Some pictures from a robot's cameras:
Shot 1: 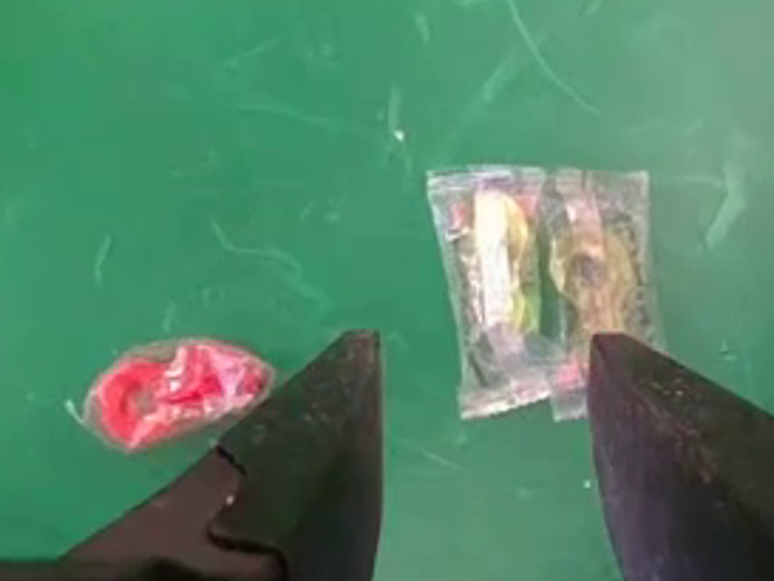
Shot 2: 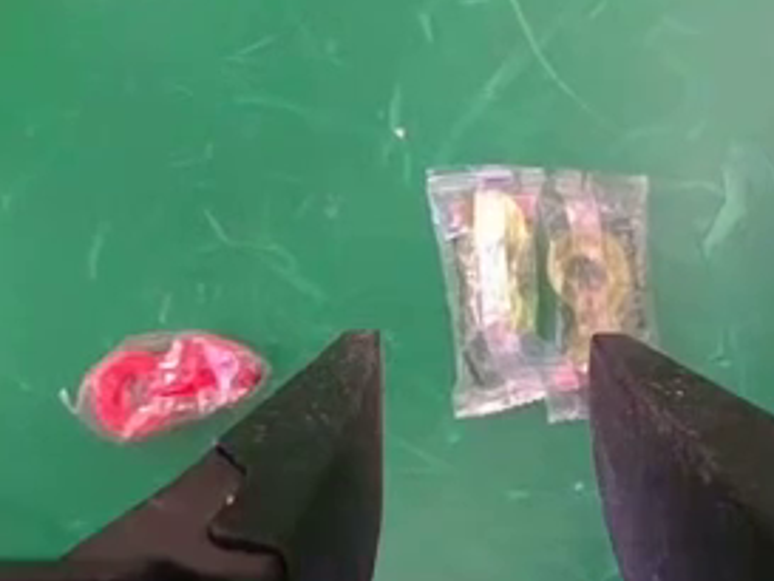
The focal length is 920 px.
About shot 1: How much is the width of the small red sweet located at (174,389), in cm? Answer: 2.7
